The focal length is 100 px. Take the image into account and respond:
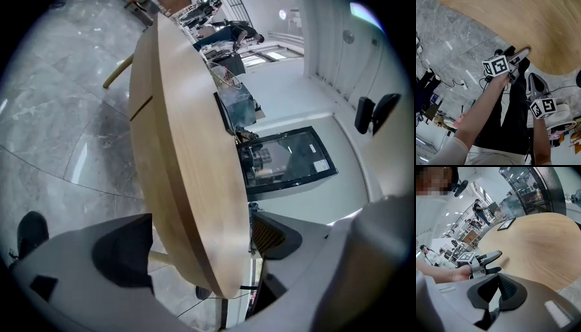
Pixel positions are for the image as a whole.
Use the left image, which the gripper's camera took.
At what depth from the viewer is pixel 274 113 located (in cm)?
137.0

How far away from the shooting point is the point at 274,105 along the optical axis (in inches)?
55.92

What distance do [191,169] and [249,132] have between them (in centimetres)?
139.3

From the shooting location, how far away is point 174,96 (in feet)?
0.274

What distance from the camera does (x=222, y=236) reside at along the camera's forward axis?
119mm

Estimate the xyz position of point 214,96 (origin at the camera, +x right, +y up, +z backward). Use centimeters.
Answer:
(3.1, 25.5, -31.7)

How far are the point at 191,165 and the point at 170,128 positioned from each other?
37 mm

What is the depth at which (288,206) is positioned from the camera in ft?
3.454

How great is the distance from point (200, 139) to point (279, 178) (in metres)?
0.604

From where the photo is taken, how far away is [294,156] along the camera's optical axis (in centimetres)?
48.6

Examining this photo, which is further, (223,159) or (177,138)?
(223,159)

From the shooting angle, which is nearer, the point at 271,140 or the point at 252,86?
the point at 271,140

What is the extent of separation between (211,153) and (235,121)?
5.062 feet

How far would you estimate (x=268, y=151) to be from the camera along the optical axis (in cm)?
59.2

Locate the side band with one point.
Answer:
(143, 150)

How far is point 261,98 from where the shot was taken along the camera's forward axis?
1.592 m

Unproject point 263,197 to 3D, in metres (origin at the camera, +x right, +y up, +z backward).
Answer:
(0.407, -0.225, -0.613)
